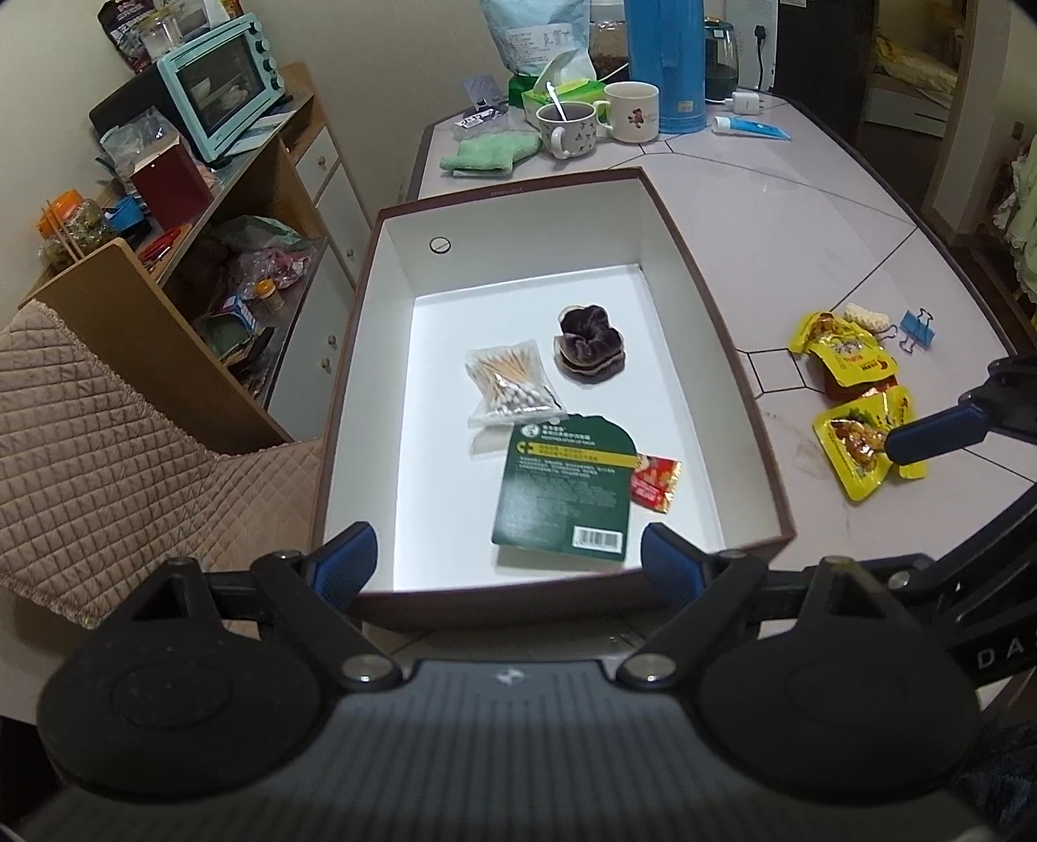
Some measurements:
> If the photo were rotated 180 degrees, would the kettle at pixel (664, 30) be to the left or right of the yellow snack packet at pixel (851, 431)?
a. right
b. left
a. right
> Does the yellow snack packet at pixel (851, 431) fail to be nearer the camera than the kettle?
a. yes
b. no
b. no
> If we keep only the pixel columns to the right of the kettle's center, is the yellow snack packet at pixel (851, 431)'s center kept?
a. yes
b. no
a. yes
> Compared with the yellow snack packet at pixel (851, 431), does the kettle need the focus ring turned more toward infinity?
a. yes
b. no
a. yes
